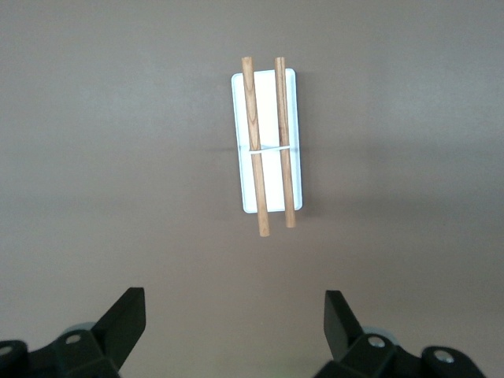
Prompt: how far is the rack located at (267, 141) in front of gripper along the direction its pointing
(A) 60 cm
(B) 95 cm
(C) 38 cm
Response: C

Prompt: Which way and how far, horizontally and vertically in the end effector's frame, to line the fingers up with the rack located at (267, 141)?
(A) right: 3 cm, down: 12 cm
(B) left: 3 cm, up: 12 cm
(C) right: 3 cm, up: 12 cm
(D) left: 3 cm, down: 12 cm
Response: C

